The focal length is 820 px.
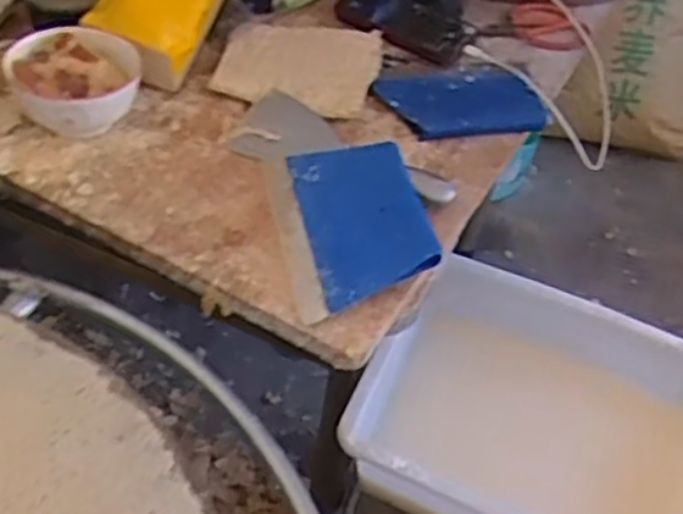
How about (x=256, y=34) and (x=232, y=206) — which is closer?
(x=232, y=206)

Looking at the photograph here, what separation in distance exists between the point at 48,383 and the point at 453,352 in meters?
0.484

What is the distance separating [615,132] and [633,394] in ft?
3.035

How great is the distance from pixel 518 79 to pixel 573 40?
0.430ft

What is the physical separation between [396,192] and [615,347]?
12.30 inches

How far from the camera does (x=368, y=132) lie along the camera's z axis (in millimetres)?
825

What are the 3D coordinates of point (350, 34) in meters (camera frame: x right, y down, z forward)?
(0.010, -0.254, 0.947)

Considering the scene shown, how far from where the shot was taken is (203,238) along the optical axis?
2.252 feet

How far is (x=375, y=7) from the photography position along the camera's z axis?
0.968 metres

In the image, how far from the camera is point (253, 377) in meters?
1.278

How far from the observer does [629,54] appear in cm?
162.6

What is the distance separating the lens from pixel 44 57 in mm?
757

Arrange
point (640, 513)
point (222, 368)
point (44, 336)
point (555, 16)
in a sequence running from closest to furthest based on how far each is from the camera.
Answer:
point (44, 336) → point (640, 513) → point (555, 16) → point (222, 368)

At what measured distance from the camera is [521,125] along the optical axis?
0.838 meters

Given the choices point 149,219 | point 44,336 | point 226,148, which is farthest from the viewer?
point 226,148

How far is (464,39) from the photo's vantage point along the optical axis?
0.946 metres

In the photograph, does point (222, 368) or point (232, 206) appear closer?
point (232, 206)

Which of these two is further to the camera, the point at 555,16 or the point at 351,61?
the point at 555,16

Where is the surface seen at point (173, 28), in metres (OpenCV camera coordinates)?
(-0.159, -0.217, 0.781)

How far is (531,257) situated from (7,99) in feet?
3.418

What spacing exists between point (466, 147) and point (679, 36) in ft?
3.334

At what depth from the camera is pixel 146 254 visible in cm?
67.6

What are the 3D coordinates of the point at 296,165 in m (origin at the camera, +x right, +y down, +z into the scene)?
(-0.041, -0.084, 0.752)
